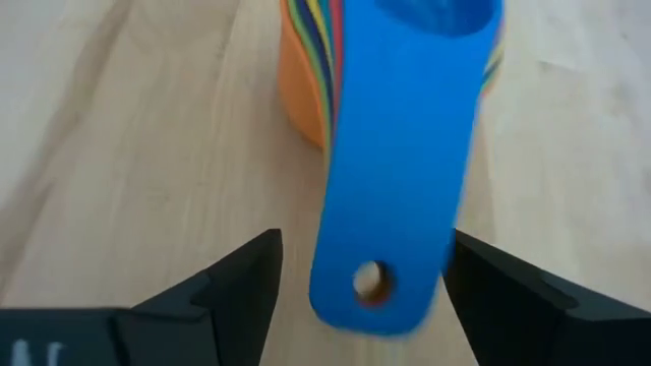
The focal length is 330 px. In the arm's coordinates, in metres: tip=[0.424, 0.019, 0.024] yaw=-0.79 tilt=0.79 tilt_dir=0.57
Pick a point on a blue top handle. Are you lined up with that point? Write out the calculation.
Blue top handle: at (392, 193)
Where the gripper would land if lowered straight down: (358, 241)
Error right in the image ≈ -0.004 m
Error up in the image ≈ 0.001 m
Image right, in the arm's axes = (cos(yaw), sin(yaw)) = (cos(-0.79), sin(-0.79)) = (0.704, -0.710)
Image up, in the arm's axes = (-sin(yaw), cos(yaw)) = (0.710, 0.704)
Move = error right × image right + error up × image up = -0.004 × (0.704, -0.710) + 0.001 × (0.710, 0.704) = (-0.002, 0.004) m
Goal = tip + move = (0.424, 0.019) + (-0.002, 0.004) = (0.422, 0.023) m
Length of the move = √((-0.002)² + 0.004²) = 0.004 m
Lined up (within 0.02 m)? 0.004 < 0.02, so yes
